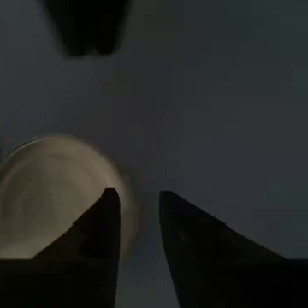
### Which direction and how far sideways to align the fingertips with the tin at 43,201?
It's 6 cm left.

